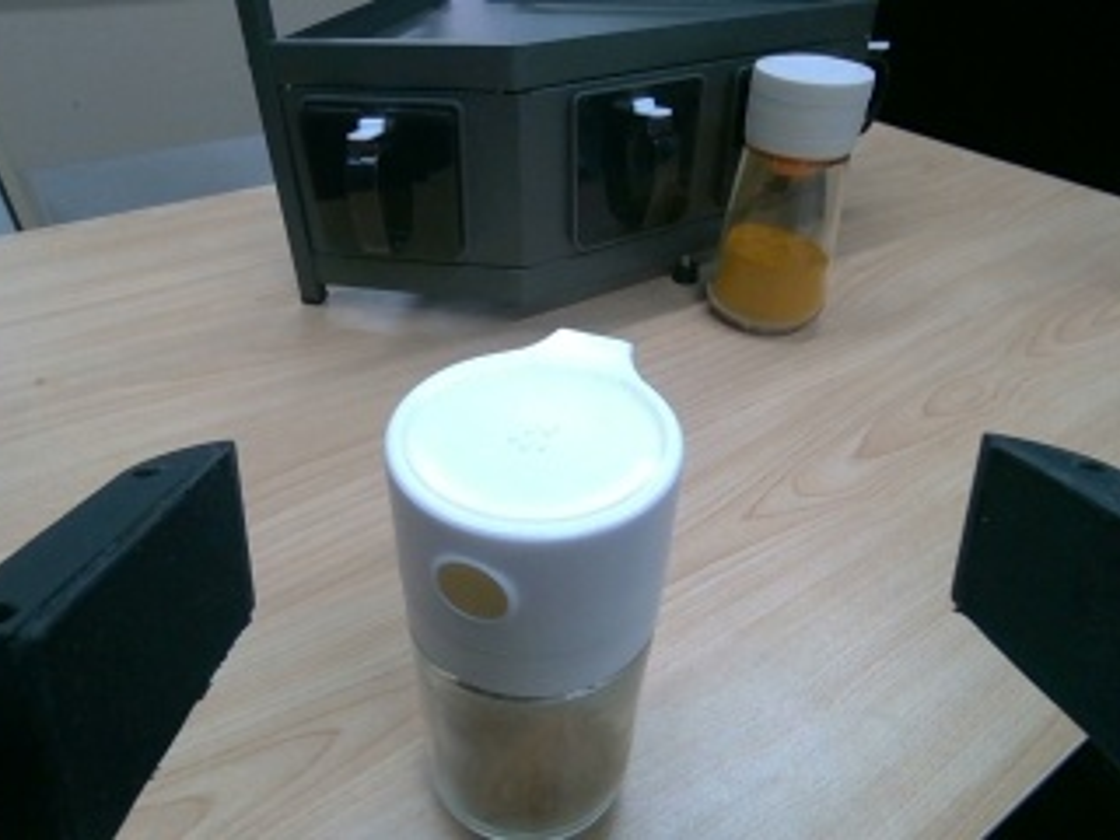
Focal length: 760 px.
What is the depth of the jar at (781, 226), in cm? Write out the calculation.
Real span ≈ 15.3 cm
Edge pixels: (760, 329), (817, 58)
Span in pixels = √((817 − 760)² + (329 − 58)²) = 277 px
Distance from the camera = focal length × real span / span in pixels = 760 × 15.3 / 277 = 42.0 cm
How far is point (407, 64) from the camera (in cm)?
39.2
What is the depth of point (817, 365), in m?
0.439
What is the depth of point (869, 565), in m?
0.314
